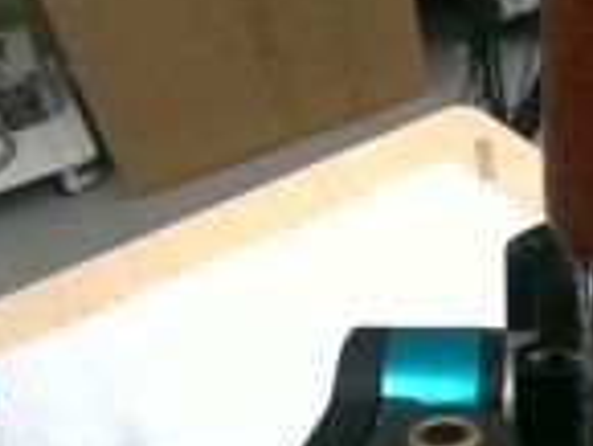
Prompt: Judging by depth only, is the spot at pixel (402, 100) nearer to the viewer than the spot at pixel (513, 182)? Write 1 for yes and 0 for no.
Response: 0

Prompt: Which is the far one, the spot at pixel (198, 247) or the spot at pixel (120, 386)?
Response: The spot at pixel (198, 247).

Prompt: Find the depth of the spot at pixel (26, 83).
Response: 2.3 m.

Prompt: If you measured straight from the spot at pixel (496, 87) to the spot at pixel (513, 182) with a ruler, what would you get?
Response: 0.9 m.

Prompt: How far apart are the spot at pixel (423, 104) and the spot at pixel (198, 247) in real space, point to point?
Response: 1.5 m.

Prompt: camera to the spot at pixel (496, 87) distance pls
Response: 1.5 m.

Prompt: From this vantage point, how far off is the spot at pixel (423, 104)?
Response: 2.1 m.

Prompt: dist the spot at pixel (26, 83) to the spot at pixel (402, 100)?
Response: 0.9 m.

